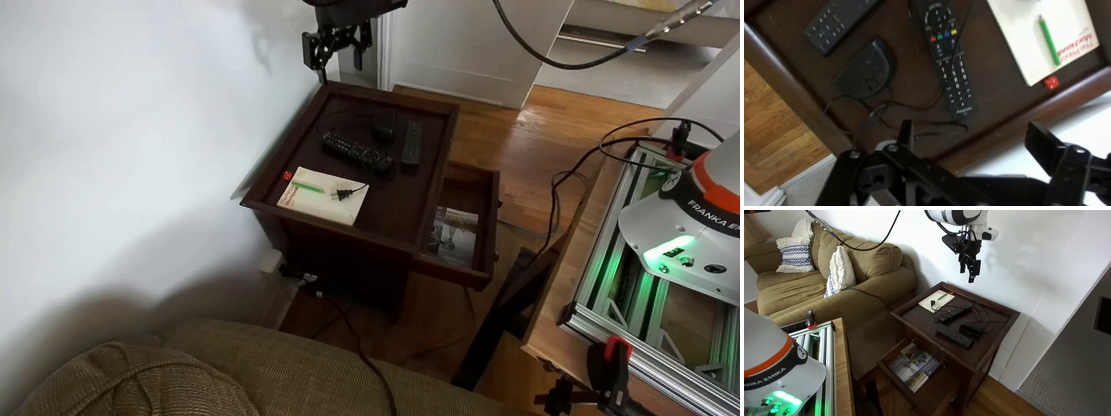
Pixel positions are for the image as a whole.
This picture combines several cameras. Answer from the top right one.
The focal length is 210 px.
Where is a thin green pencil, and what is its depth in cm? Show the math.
Location: (1050, 43)
Opposite edges: (1039, 14), (1058, 66)
Span in pixels = √((1058 − 1039)² + (66 − 14)²) = 55 px
Real span ≈ 9.0 cm
Depth = focal length × real span ÷ span in pixels = 210 × 9.0 ÷ 55 = 34.4 cm
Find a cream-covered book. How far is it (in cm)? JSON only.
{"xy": [1019, 34], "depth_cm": 33.6}
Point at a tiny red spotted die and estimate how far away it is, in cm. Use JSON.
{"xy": [1051, 82], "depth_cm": 35.8}
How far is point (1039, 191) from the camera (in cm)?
8.6
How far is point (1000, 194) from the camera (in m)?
0.085
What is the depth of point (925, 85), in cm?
36.3
